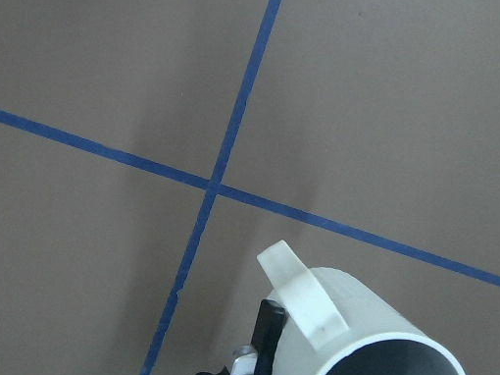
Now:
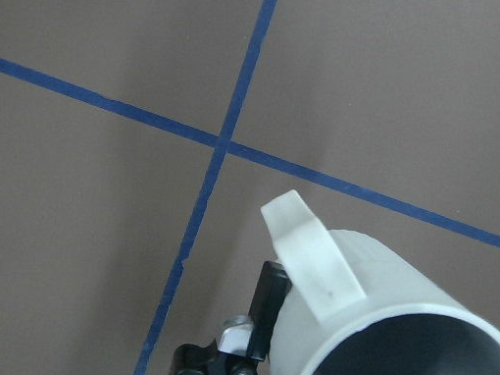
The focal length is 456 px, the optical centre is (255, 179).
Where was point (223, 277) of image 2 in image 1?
[214, 305]
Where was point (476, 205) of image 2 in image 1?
[439, 237]
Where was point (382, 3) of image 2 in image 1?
[353, 63]
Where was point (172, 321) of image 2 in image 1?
[168, 346]
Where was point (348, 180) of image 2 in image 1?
[326, 216]
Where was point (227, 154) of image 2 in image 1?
[218, 195]
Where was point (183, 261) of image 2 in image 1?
[178, 292]
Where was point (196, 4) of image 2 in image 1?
[190, 65]
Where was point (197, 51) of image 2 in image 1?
[191, 106]
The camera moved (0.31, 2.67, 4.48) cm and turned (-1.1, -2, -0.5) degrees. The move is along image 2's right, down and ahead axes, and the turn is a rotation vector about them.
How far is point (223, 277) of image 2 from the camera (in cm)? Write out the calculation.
Match in image 1: (214, 305)
Lens distortion: small
Corrected for the turn = (214, 305) rotated by (1.1, 2, 0.5) degrees = (229, 295)
Shift in y = 295 − 277 = 18 px
Pixels from centre = 295 − 179 = 116 px
Depth = (focal length × move down − pixels from centre × move ahead) / shift = (456 × 2.67 − 116 × 4.48) / 18 = (1217.52 − 519.68) / 18 = 697.84 / 18 = 38.8 cm
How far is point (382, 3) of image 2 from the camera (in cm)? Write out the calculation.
Match in image 1: (353, 63)
Lens distortion: small
Corrected for the turn = (353, 63) rotated by (1.1, 2, 0.5) degrees = (371, 54)
Shift in y = 54 − 3 = 51 px
Pixels from centre = 54 − 179 = -125 px
Depth = (focal length × move down − pixels from centre × move ahead) / shift = (456 × 2.67 − (-125) × 4.48) / 51 = (1217.52 − (-560)) / 51 = 1777.52 / 51 = 34.9 cm
